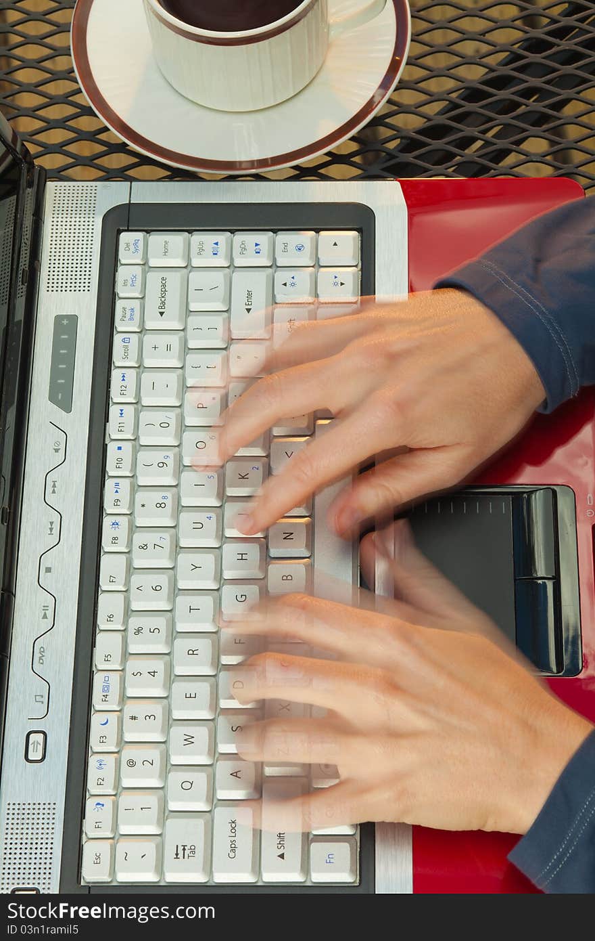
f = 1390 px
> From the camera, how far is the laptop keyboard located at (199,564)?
Somewhere near 24.3in.
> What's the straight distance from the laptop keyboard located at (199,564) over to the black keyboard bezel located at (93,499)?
It's about 2.3in.
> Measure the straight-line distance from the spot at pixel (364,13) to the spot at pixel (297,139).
roughly 2.8in
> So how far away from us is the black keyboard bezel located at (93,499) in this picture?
About 24.7in from the camera.
